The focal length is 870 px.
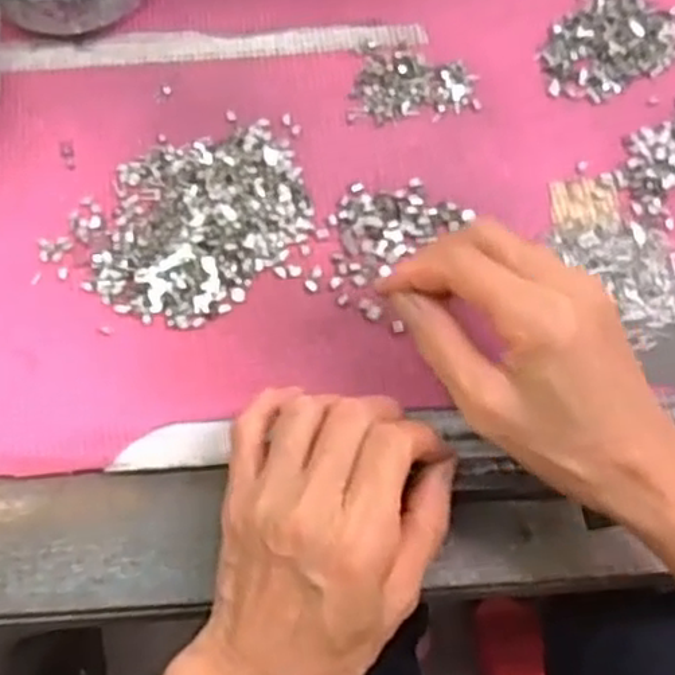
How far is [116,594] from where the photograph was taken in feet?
1.252

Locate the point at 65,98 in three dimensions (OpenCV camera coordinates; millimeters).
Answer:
(-145, -128, 448)

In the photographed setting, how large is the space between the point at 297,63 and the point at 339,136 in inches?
2.02

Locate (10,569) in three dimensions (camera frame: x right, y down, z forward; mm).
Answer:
(-143, 100, 376)

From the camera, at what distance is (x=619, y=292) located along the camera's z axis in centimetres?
43.6

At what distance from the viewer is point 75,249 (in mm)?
418

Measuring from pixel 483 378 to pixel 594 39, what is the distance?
0.253 meters

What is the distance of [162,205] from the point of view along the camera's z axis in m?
0.429

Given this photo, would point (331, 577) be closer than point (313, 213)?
Yes

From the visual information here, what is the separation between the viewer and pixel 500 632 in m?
1.019

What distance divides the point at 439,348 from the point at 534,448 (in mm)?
52

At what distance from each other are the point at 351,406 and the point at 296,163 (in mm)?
154

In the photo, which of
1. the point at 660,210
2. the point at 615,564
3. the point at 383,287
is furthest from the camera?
the point at 660,210

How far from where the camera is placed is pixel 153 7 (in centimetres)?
47.2

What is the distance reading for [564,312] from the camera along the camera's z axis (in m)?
0.314

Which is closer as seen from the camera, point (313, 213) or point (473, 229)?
point (473, 229)

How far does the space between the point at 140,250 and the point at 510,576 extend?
0.752 ft

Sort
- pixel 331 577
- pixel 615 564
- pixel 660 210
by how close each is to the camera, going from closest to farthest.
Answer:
pixel 331 577 → pixel 615 564 → pixel 660 210

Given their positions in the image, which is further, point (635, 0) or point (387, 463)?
point (635, 0)

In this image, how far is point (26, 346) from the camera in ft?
1.319

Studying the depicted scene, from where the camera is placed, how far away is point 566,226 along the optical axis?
44.7cm

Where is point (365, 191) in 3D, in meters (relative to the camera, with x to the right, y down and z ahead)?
(0.014, -0.075, 0.441)

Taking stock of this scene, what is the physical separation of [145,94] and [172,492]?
0.211 m
